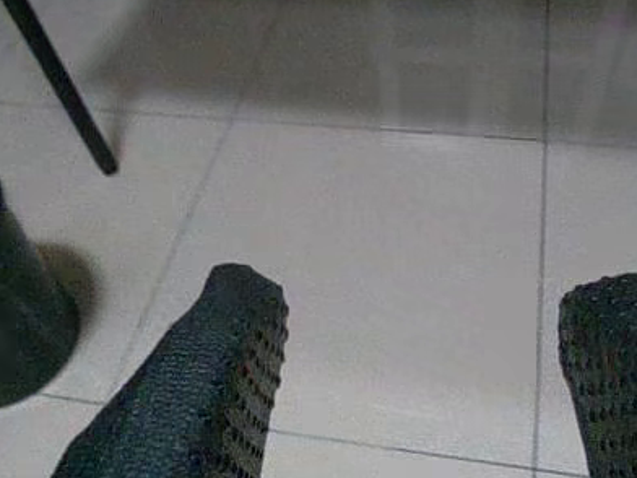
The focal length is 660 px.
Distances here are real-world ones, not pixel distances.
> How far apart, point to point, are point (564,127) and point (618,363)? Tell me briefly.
Estimated: 42.3 inches.
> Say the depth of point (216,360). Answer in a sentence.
I'd estimate 2.8 inches.
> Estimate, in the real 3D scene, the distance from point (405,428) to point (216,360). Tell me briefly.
Roughly 31.0 inches in a straight line.
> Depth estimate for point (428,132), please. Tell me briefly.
About 43.7 inches.
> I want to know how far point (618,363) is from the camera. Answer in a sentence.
It's roughly 3.1 inches from the lens.
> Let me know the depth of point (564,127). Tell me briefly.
About 41.9 inches.
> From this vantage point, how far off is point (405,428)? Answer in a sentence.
I'd say 32.2 inches.
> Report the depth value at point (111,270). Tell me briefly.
Around 41.1 inches.
